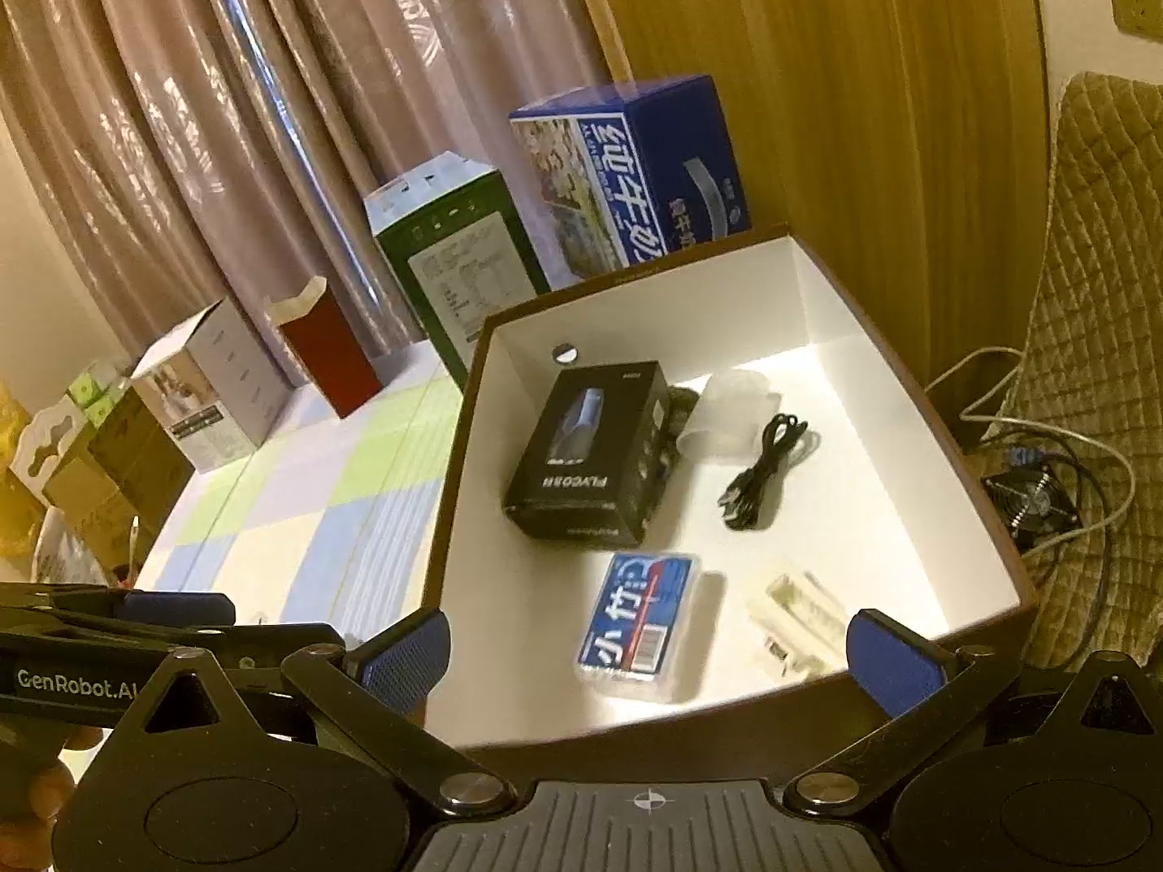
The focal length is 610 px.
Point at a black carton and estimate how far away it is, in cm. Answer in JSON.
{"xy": [584, 482], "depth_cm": 37.3}
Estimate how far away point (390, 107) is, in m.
1.19
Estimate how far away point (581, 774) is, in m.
0.22
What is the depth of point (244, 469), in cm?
67.4
